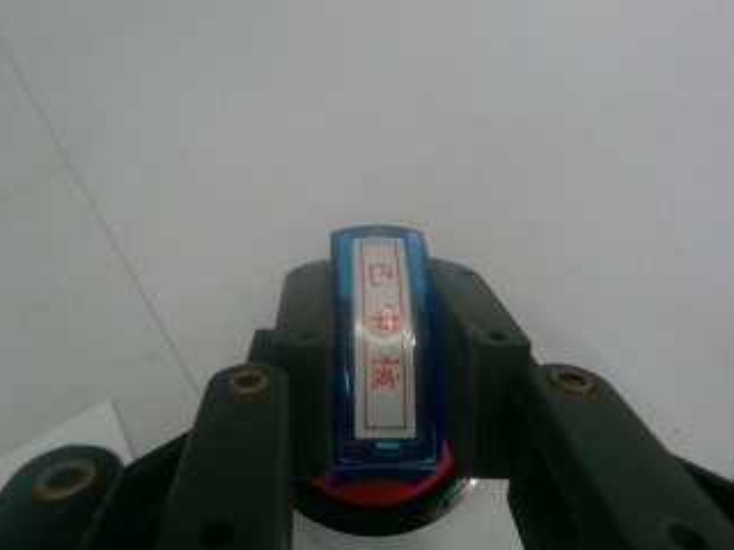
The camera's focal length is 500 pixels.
closer one? the blue stamp at (381, 344) / the point at (569, 168) -> The blue stamp at (381, 344)
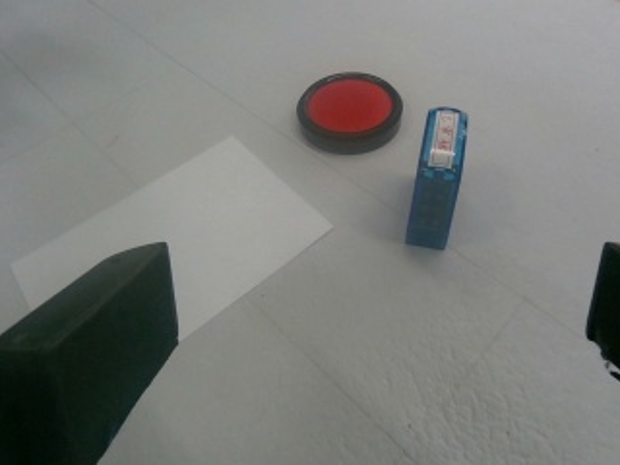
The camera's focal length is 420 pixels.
closer one? the small blue stamp at (436, 177) / the point at (477, 202) -> The small blue stamp at (436, 177)
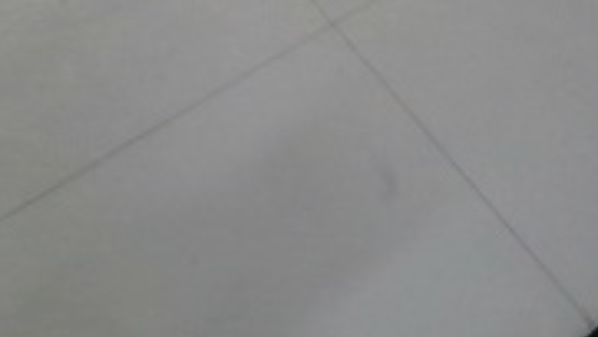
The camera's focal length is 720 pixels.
closer one? the point at (526, 4) / the point at (510, 302) -> The point at (510, 302)
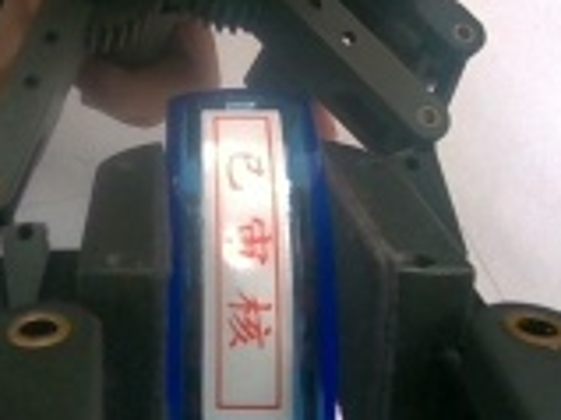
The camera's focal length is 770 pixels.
closer one? the point at (167, 79) / the translucent blue stamp at (248, 273) -> The translucent blue stamp at (248, 273)
